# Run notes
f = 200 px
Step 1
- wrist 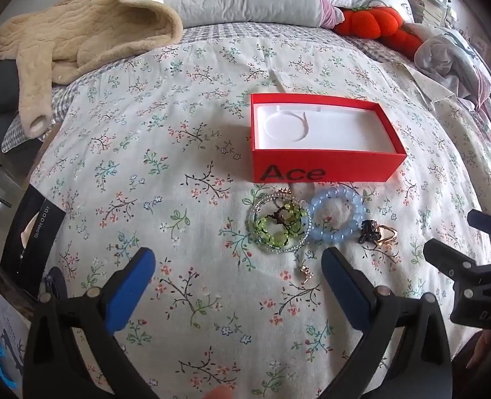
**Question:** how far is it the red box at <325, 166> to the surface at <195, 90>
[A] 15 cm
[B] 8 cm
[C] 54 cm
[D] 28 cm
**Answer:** [D] 28 cm

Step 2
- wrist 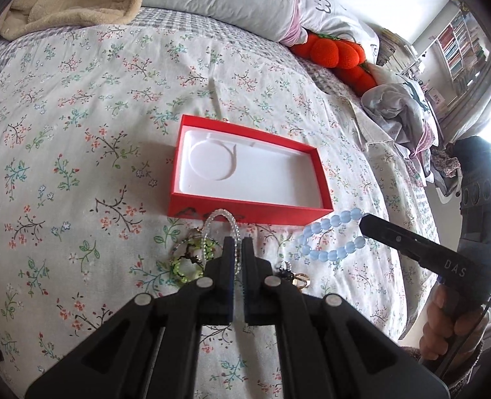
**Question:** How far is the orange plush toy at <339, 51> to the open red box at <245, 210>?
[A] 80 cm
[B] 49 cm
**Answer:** [A] 80 cm

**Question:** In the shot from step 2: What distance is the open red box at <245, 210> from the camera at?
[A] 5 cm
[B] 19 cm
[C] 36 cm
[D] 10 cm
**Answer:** [B] 19 cm

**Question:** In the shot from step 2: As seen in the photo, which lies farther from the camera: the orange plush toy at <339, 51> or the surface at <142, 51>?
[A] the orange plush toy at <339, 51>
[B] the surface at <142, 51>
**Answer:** [A] the orange plush toy at <339, 51>

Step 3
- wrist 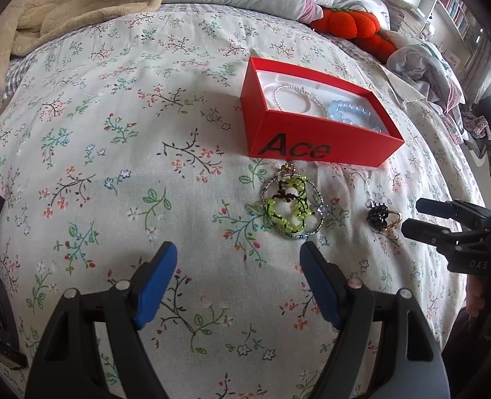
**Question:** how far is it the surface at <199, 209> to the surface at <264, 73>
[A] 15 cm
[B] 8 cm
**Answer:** [A] 15 cm

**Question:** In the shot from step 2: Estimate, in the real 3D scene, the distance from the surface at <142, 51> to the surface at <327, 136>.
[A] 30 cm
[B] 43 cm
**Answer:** [B] 43 cm

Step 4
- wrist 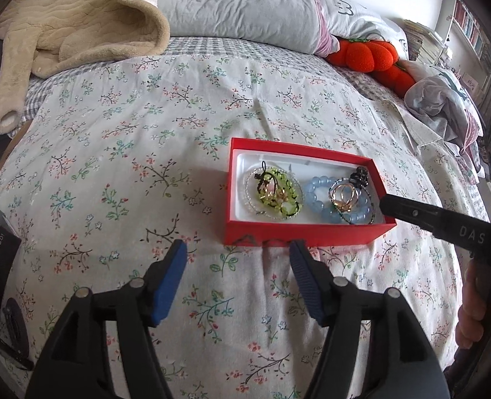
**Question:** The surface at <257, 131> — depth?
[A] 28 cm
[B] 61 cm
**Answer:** [A] 28 cm

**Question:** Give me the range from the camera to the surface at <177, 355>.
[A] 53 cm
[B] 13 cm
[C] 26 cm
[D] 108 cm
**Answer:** [B] 13 cm

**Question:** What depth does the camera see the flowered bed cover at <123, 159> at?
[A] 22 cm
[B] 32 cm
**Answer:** [A] 22 cm

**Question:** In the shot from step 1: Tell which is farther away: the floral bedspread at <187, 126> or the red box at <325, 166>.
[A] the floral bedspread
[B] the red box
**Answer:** [A] the floral bedspread

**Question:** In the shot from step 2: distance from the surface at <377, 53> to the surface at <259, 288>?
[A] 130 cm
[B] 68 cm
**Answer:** [A] 130 cm

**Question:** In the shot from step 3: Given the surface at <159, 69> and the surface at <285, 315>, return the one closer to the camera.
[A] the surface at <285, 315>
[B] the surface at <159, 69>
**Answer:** [A] the surface at <285, 315>

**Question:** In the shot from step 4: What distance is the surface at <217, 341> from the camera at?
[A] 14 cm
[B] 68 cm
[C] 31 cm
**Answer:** [A] 14 cm

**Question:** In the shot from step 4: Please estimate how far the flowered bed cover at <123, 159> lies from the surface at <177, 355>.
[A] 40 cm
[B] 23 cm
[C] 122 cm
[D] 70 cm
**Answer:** [B] 23 cm

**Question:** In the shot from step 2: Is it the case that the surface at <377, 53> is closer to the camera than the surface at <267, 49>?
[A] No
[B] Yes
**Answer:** [A] No

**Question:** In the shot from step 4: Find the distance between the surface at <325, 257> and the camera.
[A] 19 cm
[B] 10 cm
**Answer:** [A] 19 cm

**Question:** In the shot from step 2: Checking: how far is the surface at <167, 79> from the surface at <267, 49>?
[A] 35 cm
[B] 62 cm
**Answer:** [A] 35 cm

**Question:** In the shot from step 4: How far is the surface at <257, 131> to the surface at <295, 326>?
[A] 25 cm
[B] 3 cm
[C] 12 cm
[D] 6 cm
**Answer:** [A] 25 cm

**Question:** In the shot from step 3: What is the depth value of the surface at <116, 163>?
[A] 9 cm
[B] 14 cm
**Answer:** [B] 14 cm

